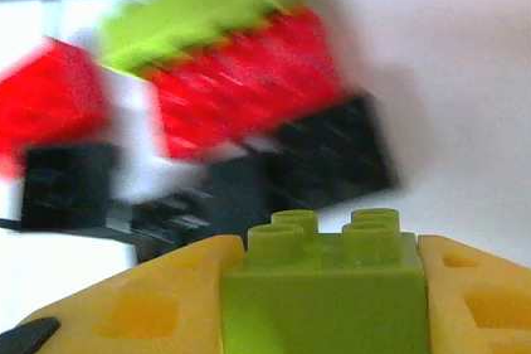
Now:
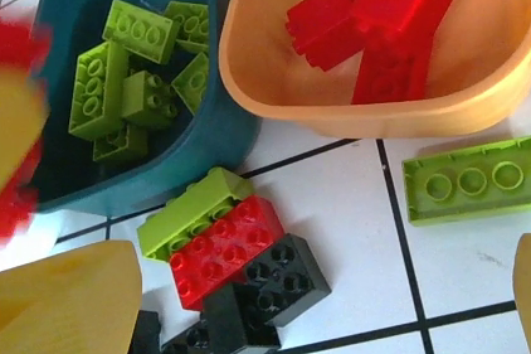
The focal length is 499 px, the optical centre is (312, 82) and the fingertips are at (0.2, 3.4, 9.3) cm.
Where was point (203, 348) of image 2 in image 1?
[192, 227]
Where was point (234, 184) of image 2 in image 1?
out of view
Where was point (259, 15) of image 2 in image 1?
out of view
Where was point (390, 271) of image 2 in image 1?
[517, 184]
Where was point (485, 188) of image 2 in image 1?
out of view
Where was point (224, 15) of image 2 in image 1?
out of view
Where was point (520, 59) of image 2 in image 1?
out of view
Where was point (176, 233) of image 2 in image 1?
[167, 41]
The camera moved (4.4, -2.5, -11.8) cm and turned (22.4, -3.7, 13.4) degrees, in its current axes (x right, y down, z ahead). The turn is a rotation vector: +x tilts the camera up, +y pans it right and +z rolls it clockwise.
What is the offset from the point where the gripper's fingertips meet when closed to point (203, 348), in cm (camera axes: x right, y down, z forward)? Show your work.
In image 1: (192, 227)
Lens distortion: small
With the camera's turn undone = (192, 227) rotated by (-22.4, 3.7, -13.4) degrees = (273, 503)
Disparity in y = 503 − 348 = 155 px
Pixels from centre = 503 − 82 = 421 px
Depth = (focal length × move down − pixels from centre × move ahead) ÷ disparity = (499 × (-2.5) − 421 × (-11.8)) ÷ 155 = (-1247.5 − (-4967.8)) ÷ 155 = 3720.3 ÷ 155 = 24.0 cm
Right of the camera = (x − centre x) × depth ÷ focal length = (203 − 312) × 24.0 ÷ 499 = -5.2 cm
Down from the camera = (y − centre y) × depth ÷ focal length = (348 − 82) × 24.0 ÷ 499 = 12.8 cm
From the fingertips = (right, down, depth) − fingertips = (-5.2, 12.8, 24.0) − (0.2, 3.4, 9.3) = (-5.4, 9.4, 14.7) cm
Between the fingers? no
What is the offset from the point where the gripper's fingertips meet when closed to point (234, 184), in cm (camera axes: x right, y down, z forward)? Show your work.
In image 1: out of view, so can't triangulate
Depth by eye ≈ 27.8 cm
Right of the camera = (x − centre x) × depth ÷ focal length = (234 − 312) × 27.8 ÷ 499 = -4.3 cm
Down from the camera = (y − centre y) × depth ÷ focal length = (184 − 82) × 27.8 ÷ 499 = 5.7 cm
From the fingertips = (right, down, depth) − fingertips = (-4.3, 5.7, 27.8) − (0.2, 3.4, 9.3) = (-4.5, 2.3, 18.5) cm
Between the fingers? no
